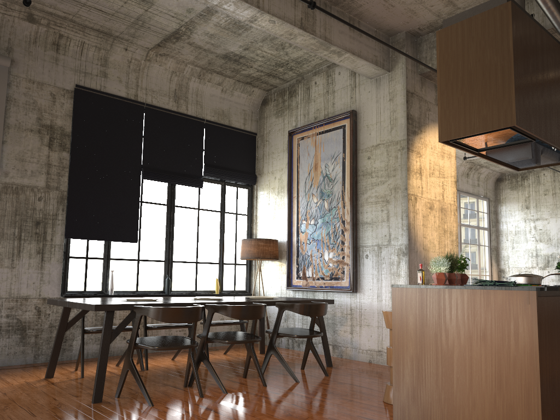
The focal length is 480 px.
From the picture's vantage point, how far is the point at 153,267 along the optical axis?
869 centimetres

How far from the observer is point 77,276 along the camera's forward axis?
7.79 m

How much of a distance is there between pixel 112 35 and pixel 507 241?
48.5ft

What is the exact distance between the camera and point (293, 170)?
939cm

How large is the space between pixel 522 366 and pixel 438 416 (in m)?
0.85

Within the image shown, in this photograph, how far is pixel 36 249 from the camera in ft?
24.1

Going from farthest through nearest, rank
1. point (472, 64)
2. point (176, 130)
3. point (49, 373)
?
point (176, 130), point (49, 373), point (472, 64)

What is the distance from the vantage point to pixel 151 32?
311 inches

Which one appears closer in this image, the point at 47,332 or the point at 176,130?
the point at 47,332

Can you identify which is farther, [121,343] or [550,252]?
[550,252]

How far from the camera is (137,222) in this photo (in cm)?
845

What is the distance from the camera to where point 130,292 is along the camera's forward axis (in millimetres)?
8343

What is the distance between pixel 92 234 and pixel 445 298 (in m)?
5.93

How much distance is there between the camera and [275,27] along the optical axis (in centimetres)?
652

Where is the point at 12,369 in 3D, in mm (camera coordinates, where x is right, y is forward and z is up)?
(-3707, 6712, -1991)

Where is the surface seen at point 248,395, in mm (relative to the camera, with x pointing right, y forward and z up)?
(-358, 5425, -1897)

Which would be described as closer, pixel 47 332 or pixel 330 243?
pixel 47 332

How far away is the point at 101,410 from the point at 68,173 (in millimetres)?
4316

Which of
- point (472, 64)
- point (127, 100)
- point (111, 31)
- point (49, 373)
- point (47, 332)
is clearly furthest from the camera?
point (127, 100)

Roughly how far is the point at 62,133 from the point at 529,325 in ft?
23.2

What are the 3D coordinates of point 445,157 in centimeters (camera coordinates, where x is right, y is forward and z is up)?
(284, 831, 117)

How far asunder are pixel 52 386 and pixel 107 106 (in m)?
4.69

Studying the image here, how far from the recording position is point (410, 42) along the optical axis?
309 inches
